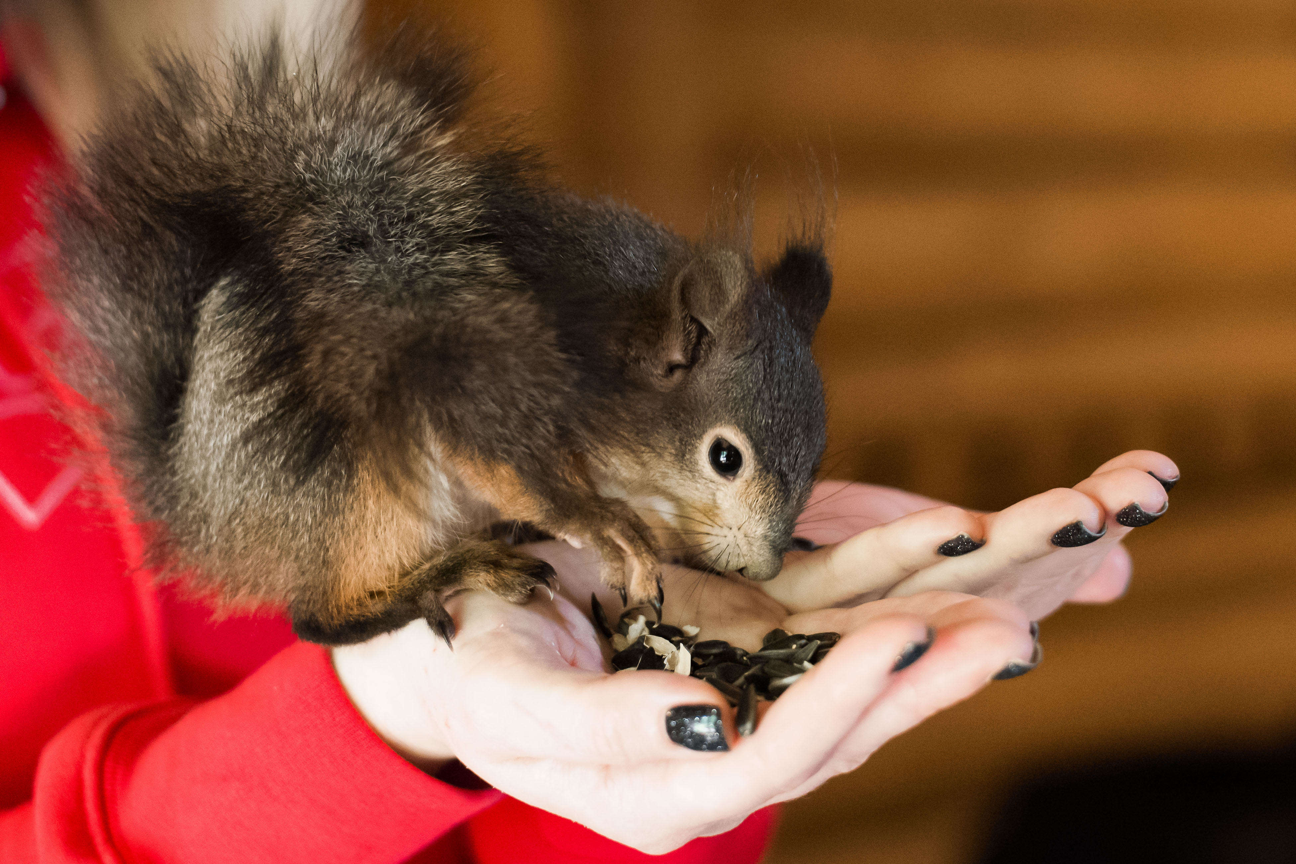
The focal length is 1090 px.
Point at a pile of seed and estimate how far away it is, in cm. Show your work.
Position in the image: (714, 658)
Edge pixels: (595, 624), (802, 674)
Size in the image = √((802 − 595)² + (674 − 624)²) = 213 px
Physical size ≈ 5.0 cm
Depth = focal length × physical size / size in the image = 1090 × 5.0 / 213 = 25.6 cm
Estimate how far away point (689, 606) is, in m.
0.29
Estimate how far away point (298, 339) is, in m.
0.23
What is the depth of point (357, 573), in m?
0.25
